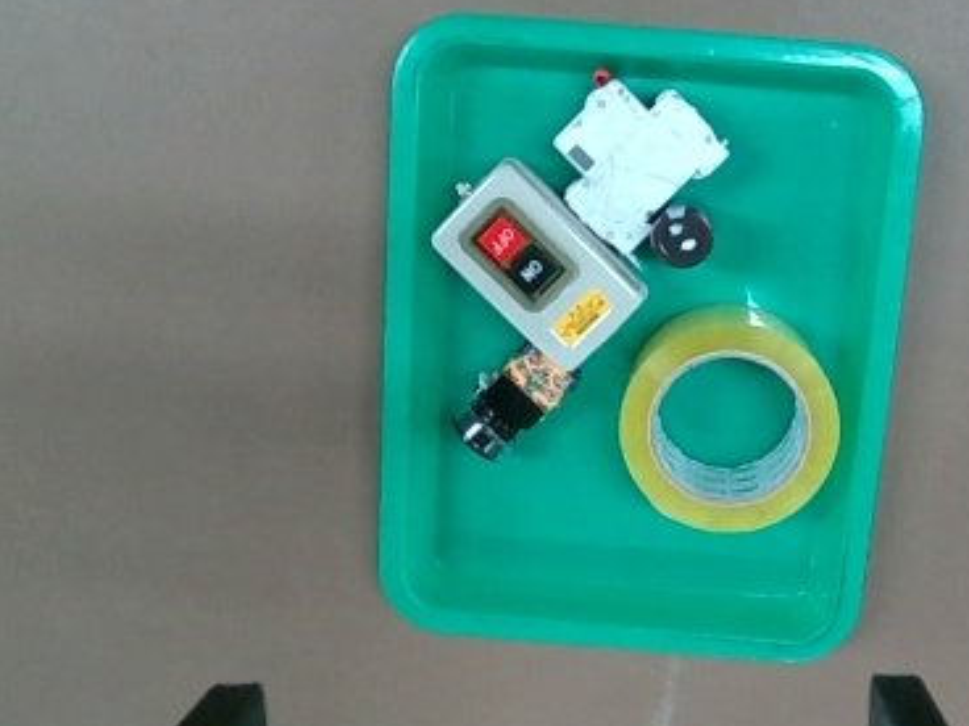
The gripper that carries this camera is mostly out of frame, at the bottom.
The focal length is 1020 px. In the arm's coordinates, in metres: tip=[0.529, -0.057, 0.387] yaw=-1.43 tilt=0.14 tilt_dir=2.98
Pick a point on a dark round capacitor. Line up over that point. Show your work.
Dark round capacitor: pixel (685, 238)
Spot straight below the gripper: (647, 275)
Offset right in the image ≈ 0.019 m
Offset up in the image ≈ 0.023 m
Image right, in the arm's axes = (cos(yaw), sin(yaw)) = (cos(-1.43), sin(-1.43)) = (0.140, -0.990)
Image up, in the arm's axes = (-sin(yaw), cos(yaw)) = (0.990, 0.140)
Move = offset right × image right + offset up × image up = 0.019 × (0.140, -0.990) + 0.023 × (0.990, 0.140) = (0.025, -0.016) m
New position = tip + move = (0.529, -0.057) + (0.025, -0.016) = (0.554, -0.073) m
Length of the move = √(0.025² + (-0.016)²) = 0.030 m
Lined up already (within 0.02 m)? 0.030 ≥ 0.02, so no
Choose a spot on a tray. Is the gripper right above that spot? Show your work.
Tray: pixel (533, 545)
Spot straight below the gripper: (647, 275)
Offset right in the image ≈ -0.068 m
Offset up in the image ≈ -0.160 m
Image right, in the arm's axes = (cos(yaw), sin(yaw)) = (cos(-1.43), sin(-1.43)) = (0.140, -0.990)
Image up, in the arm's axes = (-sin(yaw), cos(yaw)) = (0.990, 0.140)
Move = offset right × image right + offset up × image up = -0.068 × (0.140, -0.990) + (-0.160) × (0.990, 0.140) = (-0.168, 0.045) m
New position = tip + move = (0.529, -0.057) + (-0.168, 0.045) = (0.361, -0.012) m
Length of the move = √((-0.168)² + 0.045²) = 0.174 m
Lined up (within 0.02 m)? 0.174 ≥ 0.02, so no
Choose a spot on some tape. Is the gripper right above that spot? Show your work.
Tape: pixel (762, 493)
Spot straight below the gripper: (647, 275)
Offset right in the image ≈ 0.058 m
Offset up in the image ≈ -0.111 m
Image right, in the arm's axes = (cos(yaw), sin(yaw)) = (cos(-1.43), sin(-1.43)) = (0.140, -0.990)
Image up, in the arm's axes = (-sin(yaw), cos(yaw)) = (0.990, 0.140)
Move = offset right × image right + offset up × image up = 0.058 × (0.140, -0.990) + (-0.111) × (0.990, 0.140) = (-0.102, -0.073) m
New position = tip + move = (0.529, -0.057) + (-0.102, -0.073) = (0.427, -0.130) m
Length of the move = √((-0.102)² + (-0.073)²) = 0.125 m
Lined up (within 0.02 m)? 0.125 ≥ 0.02, so no
